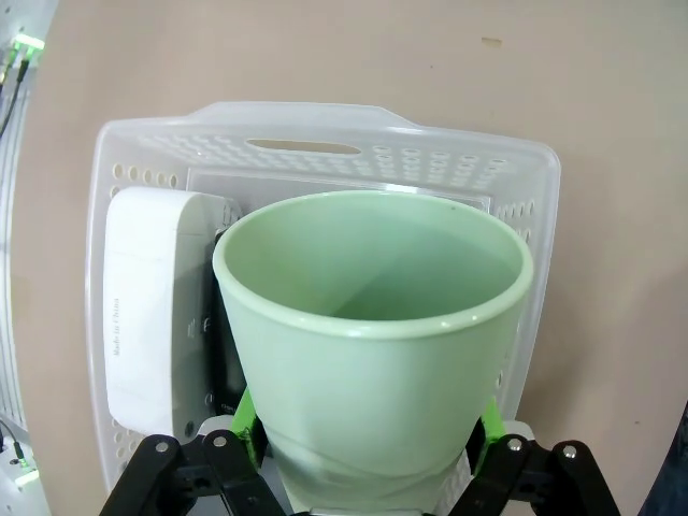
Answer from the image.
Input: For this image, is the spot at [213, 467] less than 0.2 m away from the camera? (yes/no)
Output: yes
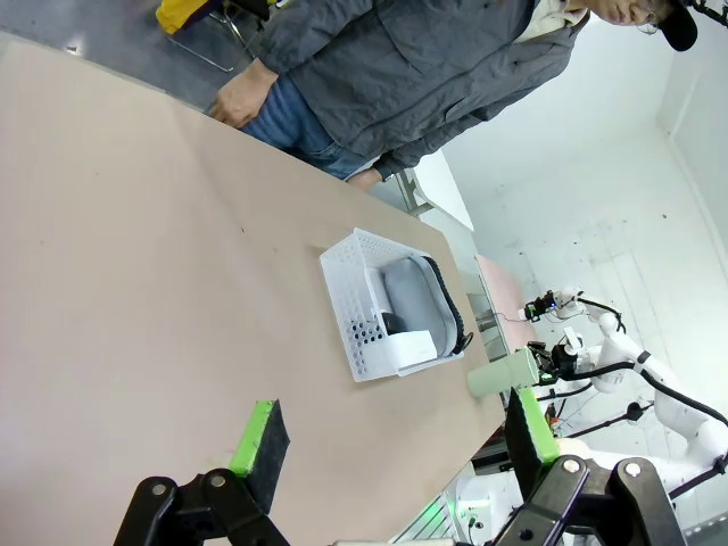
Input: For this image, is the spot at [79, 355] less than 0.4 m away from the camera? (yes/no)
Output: yes
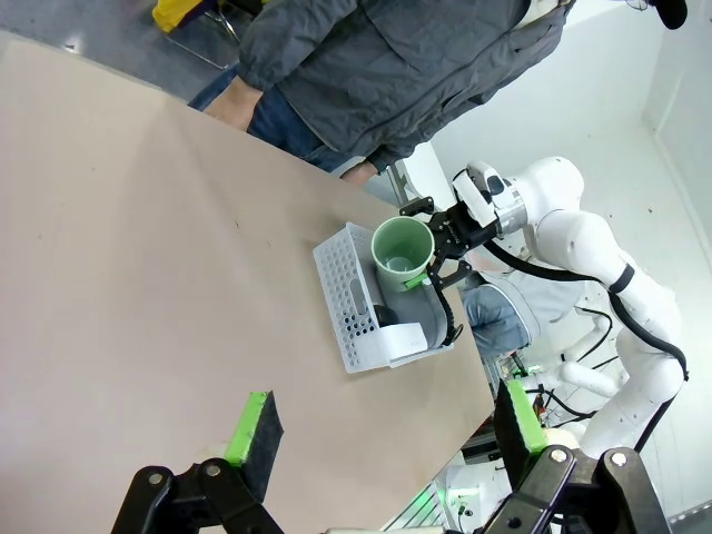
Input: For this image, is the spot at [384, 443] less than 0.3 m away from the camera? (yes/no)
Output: no
